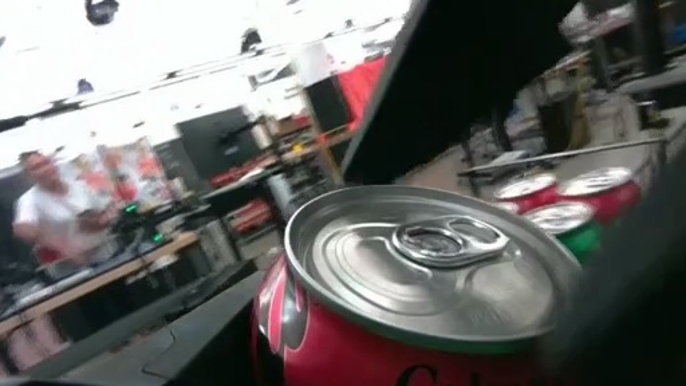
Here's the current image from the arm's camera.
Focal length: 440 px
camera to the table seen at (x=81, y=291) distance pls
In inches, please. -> 92.3in
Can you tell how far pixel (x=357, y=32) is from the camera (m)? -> 5.317m
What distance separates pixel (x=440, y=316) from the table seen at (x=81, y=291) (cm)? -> 272.9cm
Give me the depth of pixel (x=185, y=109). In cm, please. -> 457.0cm
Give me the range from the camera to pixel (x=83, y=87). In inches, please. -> 160.3in
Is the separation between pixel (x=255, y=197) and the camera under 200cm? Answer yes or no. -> no
